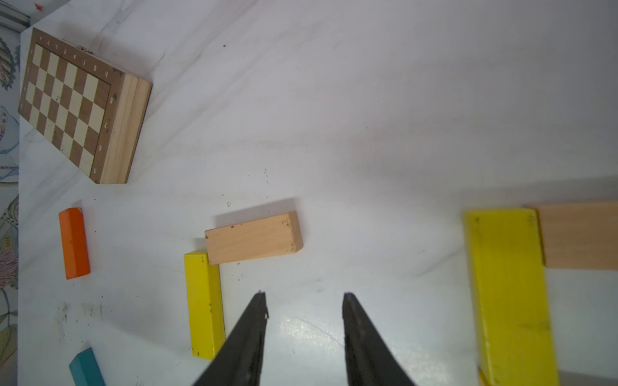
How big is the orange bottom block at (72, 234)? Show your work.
True size ~ 8.7 cm
Opposite edges: (69, 208), (78, 276)
Apparent size = sqrt((78 - 69)**2 + (276 - 208)**2) = 69 px
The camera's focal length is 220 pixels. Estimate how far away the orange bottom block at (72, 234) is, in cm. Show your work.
Depth = focal length * true size / apparent size = 220 * 8.7 / 69 = 27.7 cm
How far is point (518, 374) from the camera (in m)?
0.11
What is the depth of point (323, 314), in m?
0.17
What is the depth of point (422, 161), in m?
0.14
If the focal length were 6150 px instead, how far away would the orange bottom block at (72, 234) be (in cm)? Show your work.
Depth = focal length * true size / apparent size = 6150 * 8.7 / 69 = 775.4 cm
